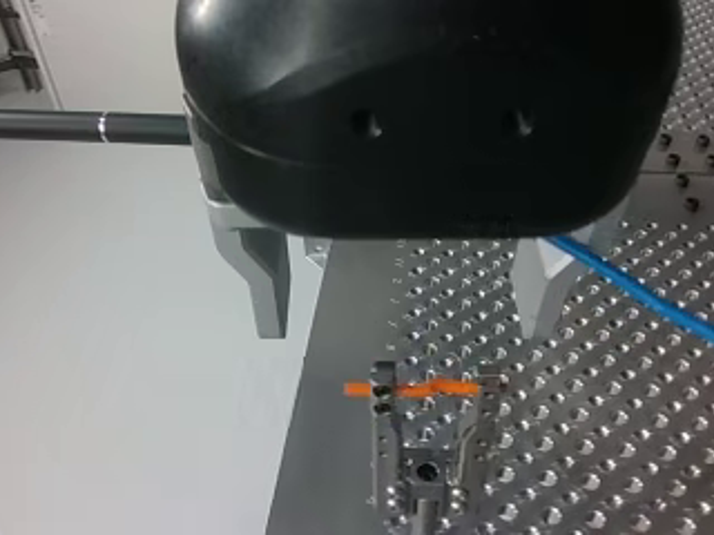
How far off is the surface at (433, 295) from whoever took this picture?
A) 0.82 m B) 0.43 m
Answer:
B
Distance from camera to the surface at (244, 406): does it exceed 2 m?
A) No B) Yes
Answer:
A
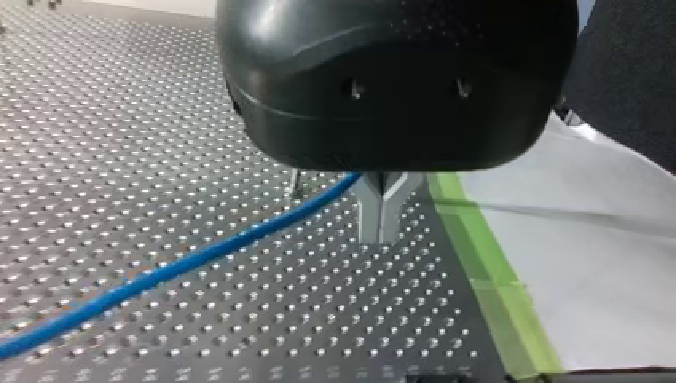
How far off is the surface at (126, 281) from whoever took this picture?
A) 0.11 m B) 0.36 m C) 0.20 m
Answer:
B
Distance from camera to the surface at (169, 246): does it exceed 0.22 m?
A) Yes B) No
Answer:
A
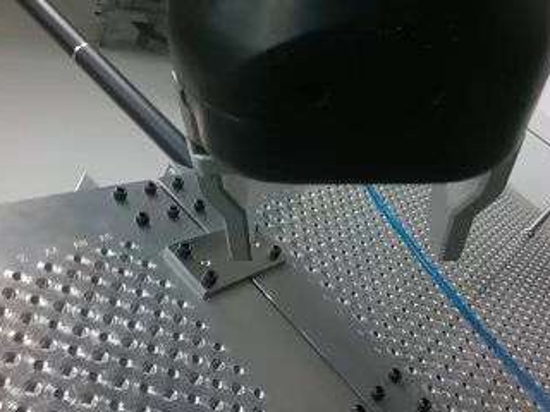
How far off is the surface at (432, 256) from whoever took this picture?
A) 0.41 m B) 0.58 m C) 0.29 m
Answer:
B
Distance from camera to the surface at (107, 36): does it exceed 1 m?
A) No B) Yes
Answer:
B
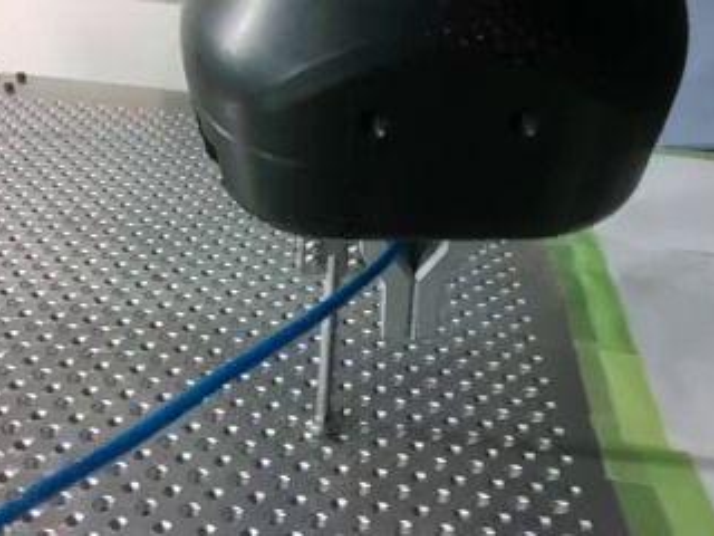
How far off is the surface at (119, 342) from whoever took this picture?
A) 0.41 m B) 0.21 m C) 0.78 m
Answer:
A
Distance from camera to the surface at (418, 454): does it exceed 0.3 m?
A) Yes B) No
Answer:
A
